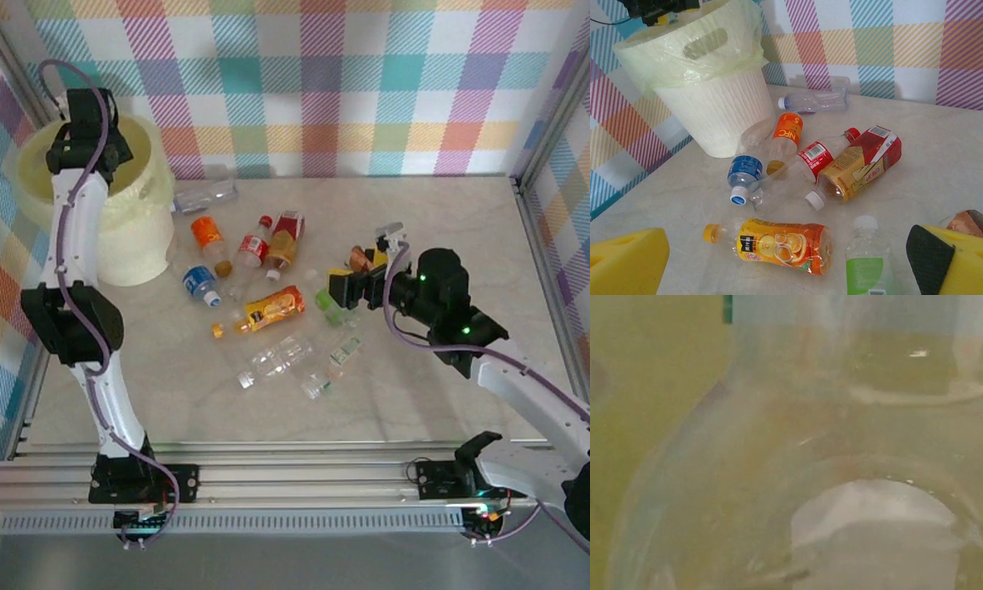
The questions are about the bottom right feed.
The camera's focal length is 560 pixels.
Seen from the camera, the spot at pixel (x=701, y=307) lies at a depth of 7.1 inches.
Looking at the spot at pixel (x=826, y=392) and the spot at pixel (x=600, y=586), the camera sits closer to the spot at pixel (x=826, y=392).
The spot at pixel (x=597, y=541) sits 9.4 inches from the camera.
In this image, the depth of the spot at pixel (x=660, y=373) is roughly 7.7 inches.
The vector from the spot at pixel (x=597, y=541) to the spot at pixel (x=597, y=309) has a length of 4.1 inches.
The depth of the spot at pixel (x=597, y=309) is 6.9 inches.
